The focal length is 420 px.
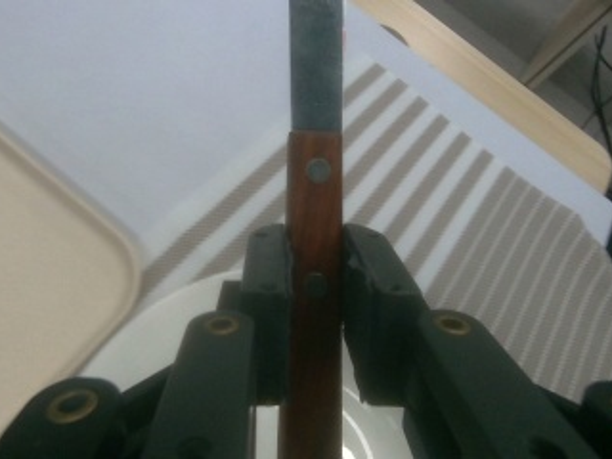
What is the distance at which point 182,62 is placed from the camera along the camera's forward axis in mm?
293

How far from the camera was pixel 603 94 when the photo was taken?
1.820 metres

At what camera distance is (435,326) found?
0.230 ft

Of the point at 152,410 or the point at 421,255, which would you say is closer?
the point at 152,410

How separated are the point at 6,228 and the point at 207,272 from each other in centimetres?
10.8

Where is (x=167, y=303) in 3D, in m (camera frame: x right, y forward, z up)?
(-0.064, 0.189, -0.034)

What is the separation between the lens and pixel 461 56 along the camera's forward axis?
16.65 inches

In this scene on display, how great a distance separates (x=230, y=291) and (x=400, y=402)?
40 millimetres

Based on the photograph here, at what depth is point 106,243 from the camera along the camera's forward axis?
0.720ft

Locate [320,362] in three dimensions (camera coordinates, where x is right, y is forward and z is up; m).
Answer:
(0.003, 0.087, -0.028)

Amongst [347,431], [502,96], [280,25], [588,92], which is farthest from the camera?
[588,92]

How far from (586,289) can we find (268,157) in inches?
10.17

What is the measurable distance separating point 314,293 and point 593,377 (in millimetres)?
297

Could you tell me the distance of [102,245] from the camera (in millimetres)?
219

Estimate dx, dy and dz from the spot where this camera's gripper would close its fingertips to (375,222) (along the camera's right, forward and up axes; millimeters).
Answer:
(46, 176, 11)

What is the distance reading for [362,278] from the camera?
8.0cm

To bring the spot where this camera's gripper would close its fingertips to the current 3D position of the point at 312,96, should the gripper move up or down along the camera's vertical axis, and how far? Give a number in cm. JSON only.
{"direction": "up", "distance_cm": 3.5}

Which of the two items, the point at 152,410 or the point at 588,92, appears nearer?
the point at 152,410

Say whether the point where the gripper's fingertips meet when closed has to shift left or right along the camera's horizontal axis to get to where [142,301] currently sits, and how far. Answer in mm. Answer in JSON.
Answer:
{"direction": "left", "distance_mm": 88}

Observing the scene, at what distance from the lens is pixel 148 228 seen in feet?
0.773

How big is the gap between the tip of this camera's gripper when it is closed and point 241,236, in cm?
14.6

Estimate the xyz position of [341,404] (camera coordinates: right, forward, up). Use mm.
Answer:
(7, 89, -37)

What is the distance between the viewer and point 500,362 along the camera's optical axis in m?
0.062

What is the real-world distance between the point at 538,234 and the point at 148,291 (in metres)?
0.290

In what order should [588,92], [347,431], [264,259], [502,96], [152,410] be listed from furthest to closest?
[588,92], [502,96], [347,431], [264,259], [152,410]

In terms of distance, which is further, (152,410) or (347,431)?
(347,431)

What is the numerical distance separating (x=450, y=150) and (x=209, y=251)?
0.212 metres
